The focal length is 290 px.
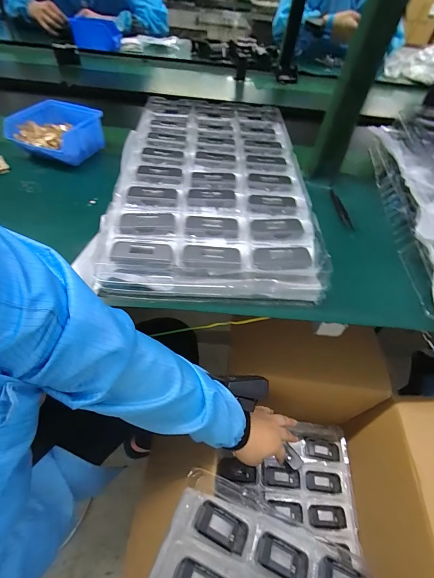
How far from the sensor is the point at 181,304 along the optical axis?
14.98 inches

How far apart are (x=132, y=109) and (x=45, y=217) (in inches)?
18.96

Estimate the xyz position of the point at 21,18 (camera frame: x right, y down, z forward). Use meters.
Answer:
(-0.925, -1.282, 1.364)

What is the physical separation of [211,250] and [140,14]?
1.253m

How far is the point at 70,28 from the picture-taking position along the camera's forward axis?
114.1 cm

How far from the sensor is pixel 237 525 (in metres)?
0.391

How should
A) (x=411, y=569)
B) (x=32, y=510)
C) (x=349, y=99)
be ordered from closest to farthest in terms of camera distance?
(x=32, y=510) → (x=349, y=99) → (x=411, y=569)

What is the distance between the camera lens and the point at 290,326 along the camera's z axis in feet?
2.343

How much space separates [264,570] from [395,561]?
13.54 inches

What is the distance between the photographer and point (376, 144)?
636 mm

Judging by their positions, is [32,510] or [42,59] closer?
[32,510]

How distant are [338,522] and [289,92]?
111.2 cm

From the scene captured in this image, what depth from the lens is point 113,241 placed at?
384 mm

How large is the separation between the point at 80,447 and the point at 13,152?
56.1 centimetres

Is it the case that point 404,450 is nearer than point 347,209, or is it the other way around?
point 347,209

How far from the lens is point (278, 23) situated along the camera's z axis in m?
0.930

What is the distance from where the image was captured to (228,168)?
497 mm

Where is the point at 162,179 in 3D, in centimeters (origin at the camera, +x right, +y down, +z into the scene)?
(-8.9, -17.9, 47.2)

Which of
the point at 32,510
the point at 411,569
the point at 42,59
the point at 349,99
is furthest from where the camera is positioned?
the point at 42,59

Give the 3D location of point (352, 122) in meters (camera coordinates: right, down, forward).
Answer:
(0.215, -0.265, 0.457)

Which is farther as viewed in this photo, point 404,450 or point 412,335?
point 412,335

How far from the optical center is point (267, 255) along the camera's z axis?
15.04 inches

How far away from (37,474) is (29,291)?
0.295m
